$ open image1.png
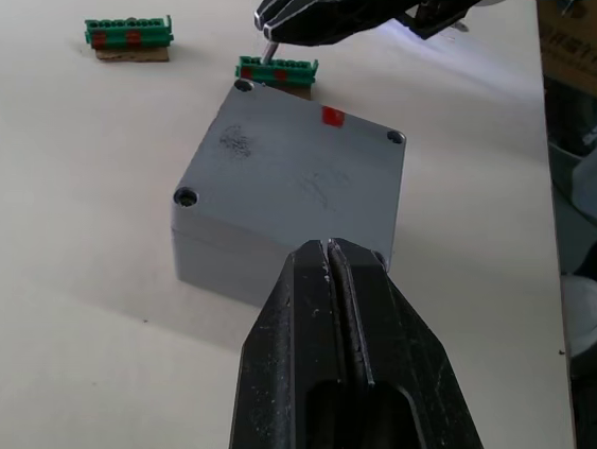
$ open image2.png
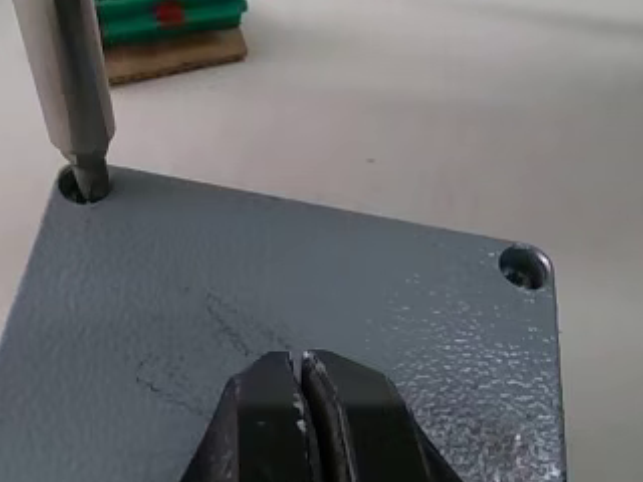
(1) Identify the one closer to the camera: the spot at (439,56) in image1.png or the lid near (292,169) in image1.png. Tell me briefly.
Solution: That would be the lid near (292,169) in image1.png.
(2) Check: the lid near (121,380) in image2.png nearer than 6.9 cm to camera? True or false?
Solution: false
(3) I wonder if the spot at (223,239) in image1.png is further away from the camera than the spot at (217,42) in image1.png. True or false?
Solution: false
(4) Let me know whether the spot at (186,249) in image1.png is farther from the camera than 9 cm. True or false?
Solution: true
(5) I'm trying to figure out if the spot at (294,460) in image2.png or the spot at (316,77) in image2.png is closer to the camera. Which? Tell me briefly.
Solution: The nearer one is the spot at (294,460) in image2.png.
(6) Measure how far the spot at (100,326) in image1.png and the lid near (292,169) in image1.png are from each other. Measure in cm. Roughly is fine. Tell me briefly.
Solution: They're about 10 cm apart.
